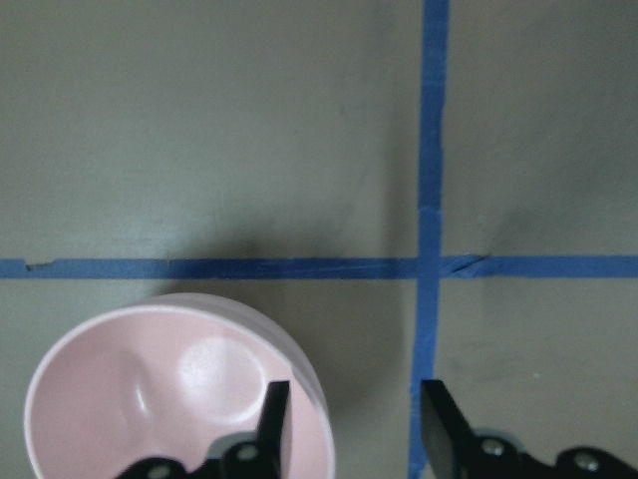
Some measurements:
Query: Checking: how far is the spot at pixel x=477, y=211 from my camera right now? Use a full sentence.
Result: The range from the camera to the spot at pixel x=477, y=211 is 7.7 in.
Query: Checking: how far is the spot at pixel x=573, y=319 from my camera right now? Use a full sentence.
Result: The range from the camera to the spot at pixel x=573, y=319 is 8.0 in.
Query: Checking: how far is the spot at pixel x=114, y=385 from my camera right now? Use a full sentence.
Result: The range from the camera to the spot at pixel x=114, y=385 is 8.4 in.
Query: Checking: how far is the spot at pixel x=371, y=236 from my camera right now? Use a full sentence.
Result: The range from the camera to the spot at pixel x=371, y=236 is 8.0 in.
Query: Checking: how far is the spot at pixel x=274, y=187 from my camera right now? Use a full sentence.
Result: The range from the camera to the spot at pixel x=274, y=187 is 7.9 in.
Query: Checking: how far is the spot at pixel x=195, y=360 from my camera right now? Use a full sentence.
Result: The range from the camera to the spot at pixel x=195, y=360 is 8.7 in.
